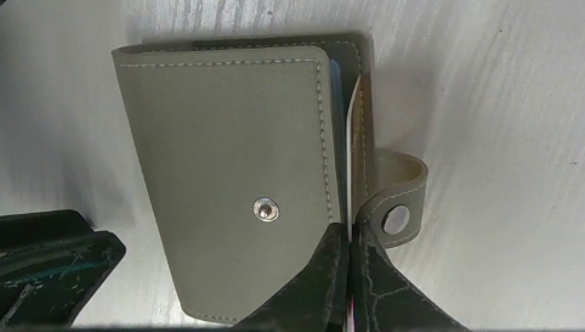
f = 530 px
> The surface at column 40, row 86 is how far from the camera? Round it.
20 centimeters
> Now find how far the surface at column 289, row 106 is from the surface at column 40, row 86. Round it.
10 centimeters
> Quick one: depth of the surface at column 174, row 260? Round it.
20 centimeters
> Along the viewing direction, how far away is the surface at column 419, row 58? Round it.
16 centimeters
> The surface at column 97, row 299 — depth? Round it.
24 centimeters
